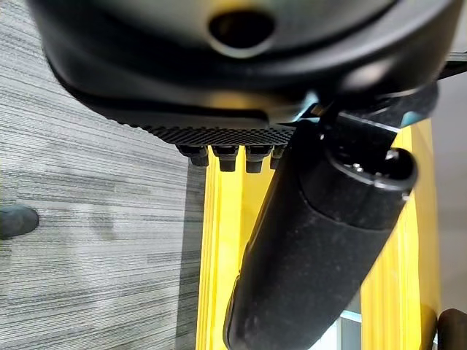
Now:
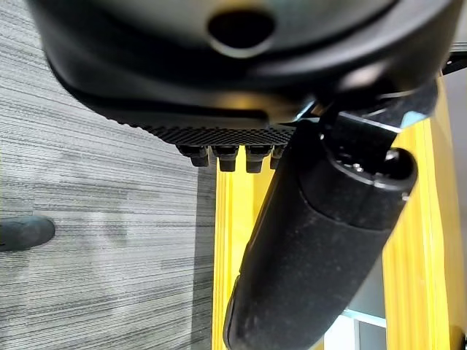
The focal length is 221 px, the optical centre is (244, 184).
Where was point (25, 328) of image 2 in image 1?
[6, 318]
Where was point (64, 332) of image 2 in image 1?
[46, 324]
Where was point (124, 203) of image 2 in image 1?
[111, 196]
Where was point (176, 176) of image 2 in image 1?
[166, 170]
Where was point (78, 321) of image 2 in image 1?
[61, 312]
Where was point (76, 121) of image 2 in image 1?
[64, 110]
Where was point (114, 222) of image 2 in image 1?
[101, 214]
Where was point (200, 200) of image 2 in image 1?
[189, 195]
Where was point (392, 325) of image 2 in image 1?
[369, 318]
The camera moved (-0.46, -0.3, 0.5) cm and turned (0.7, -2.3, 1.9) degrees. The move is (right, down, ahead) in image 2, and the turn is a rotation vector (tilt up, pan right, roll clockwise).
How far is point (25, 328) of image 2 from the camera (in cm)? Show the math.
Same point in image 1: (6, 318)
Lens distortion: too large to triangulate
Estimated depth ≈ 43.1 cm
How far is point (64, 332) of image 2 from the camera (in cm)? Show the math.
Same point in image 1: (46, 324)
Lens distortion: small
Corrected for the turn = (46, 324) rotated by (-0.7, 2.3, -1.9) degrees = (65, 329)
Parallax in y = 329 - 332 = -3 px, too small to triangulate
Estimated depth ≈ 47.3 cm
